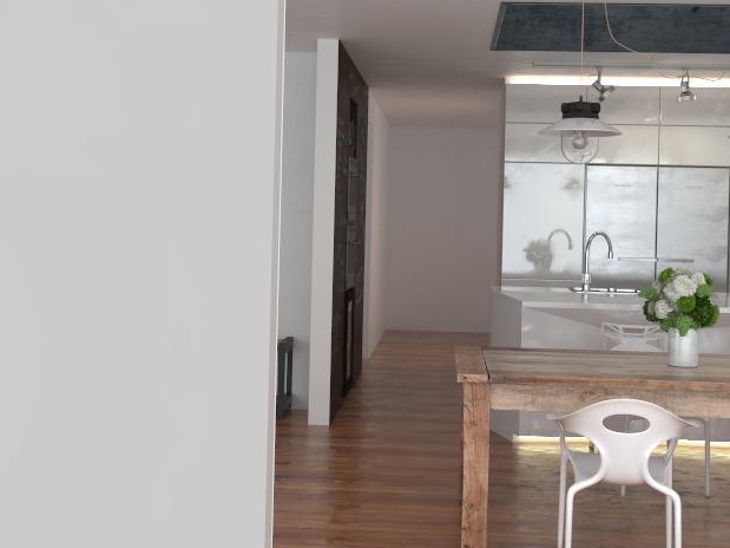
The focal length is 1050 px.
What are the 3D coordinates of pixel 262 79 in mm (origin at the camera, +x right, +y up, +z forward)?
(-230, 436, 2334)

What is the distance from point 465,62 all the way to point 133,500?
567 centimetres

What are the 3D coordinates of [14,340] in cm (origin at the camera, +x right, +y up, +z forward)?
(-80, -15, 241)

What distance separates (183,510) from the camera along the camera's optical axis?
240cm

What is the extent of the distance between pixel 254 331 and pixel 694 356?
275 cm

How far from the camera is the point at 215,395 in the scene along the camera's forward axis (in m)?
2.38

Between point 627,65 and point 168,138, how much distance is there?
5.67m

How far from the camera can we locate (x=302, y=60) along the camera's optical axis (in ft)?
24.0

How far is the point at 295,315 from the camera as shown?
740cm

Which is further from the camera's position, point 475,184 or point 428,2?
point 475,184

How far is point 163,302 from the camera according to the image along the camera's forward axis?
2376 millimetres

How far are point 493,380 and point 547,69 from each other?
4179 millimetres

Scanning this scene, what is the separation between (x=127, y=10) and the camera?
7.71 ft

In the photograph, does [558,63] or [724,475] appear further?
[558,63]

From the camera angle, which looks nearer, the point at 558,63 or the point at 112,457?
the point at 112,457

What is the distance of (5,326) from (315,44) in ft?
15.9

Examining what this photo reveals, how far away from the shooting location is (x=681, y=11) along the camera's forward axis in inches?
269

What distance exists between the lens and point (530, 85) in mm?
8140

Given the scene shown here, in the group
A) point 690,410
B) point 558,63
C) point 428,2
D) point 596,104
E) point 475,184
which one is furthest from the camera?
point 475,184

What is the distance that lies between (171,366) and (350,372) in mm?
5798

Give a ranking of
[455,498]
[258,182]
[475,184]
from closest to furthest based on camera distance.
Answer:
[258,182] < [455,498] < [475,184]

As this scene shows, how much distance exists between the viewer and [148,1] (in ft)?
7.70

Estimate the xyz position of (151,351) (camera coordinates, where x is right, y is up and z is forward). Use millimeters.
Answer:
(-482, -173, 2384)
